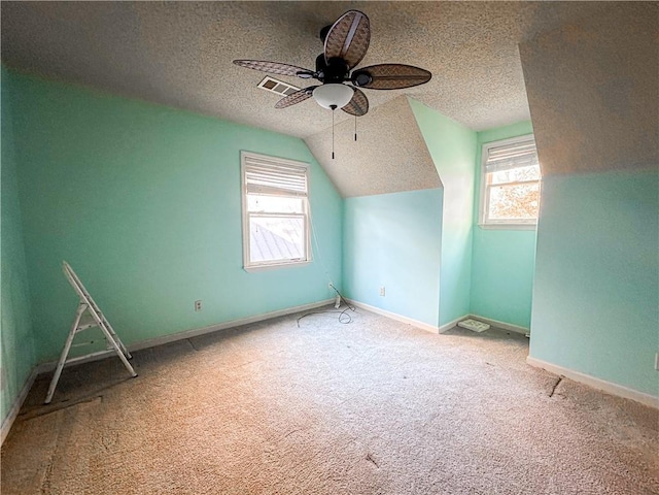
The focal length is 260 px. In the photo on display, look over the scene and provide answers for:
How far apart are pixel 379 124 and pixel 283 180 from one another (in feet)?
4.75

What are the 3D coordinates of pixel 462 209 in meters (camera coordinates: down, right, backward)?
(-0.47, 1.67, -3.31)

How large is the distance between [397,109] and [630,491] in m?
2.97

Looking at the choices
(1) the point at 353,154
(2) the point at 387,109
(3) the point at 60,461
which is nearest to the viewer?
(3) the point at 60,461

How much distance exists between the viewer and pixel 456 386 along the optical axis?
6.89 feet

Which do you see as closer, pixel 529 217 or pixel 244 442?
pixel 244 442

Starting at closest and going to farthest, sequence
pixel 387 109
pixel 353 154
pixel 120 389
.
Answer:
1. pixel 120 389
2. pixel 387 109
3. pixel 353 154

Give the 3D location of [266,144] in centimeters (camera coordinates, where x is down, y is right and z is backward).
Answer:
(-131, -81, -339)

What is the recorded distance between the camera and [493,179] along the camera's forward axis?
334cm

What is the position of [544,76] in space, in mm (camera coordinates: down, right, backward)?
(-1179, 1486, -1830)

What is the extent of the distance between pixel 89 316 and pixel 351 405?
2.29 m

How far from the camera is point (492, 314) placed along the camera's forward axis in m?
3.40

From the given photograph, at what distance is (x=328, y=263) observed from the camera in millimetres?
4215

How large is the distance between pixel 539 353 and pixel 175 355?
11.1 ft

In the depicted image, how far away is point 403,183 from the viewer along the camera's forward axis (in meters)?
3.32

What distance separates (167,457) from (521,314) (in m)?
3.63

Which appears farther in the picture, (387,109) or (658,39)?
(387,109)

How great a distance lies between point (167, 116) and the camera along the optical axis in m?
2.72

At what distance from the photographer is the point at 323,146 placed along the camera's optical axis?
11.8ft

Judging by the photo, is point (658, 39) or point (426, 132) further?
point (426, 132)

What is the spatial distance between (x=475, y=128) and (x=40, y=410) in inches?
189

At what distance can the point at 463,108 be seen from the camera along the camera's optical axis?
272cm

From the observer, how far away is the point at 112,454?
146cm
